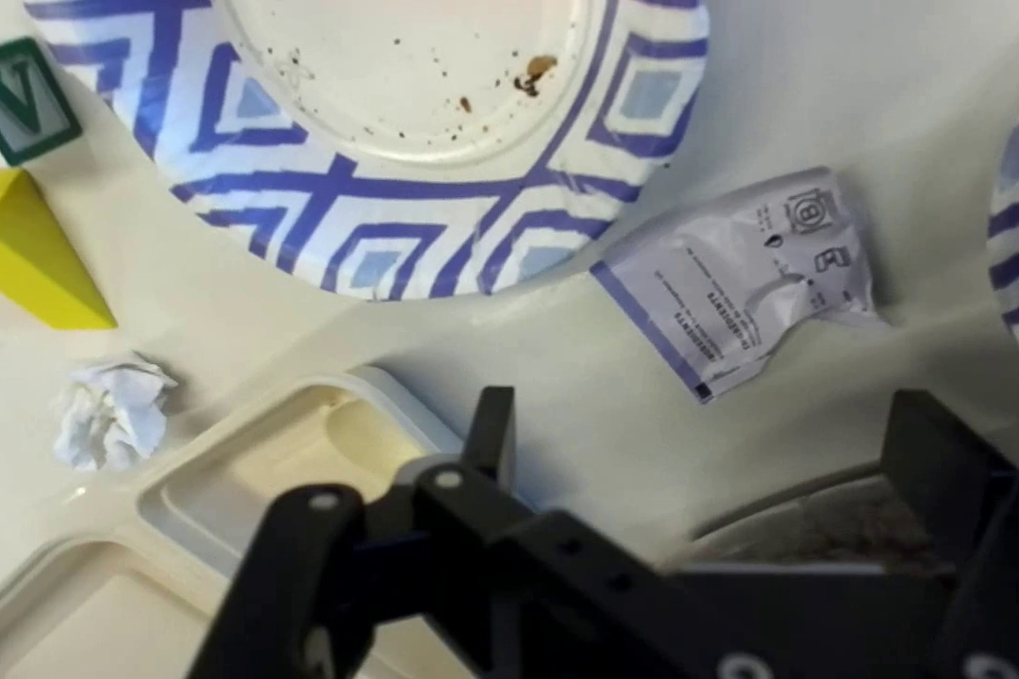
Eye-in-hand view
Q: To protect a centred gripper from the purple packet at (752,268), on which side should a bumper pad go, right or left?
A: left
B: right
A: B: right
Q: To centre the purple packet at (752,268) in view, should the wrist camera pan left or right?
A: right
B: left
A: A: right
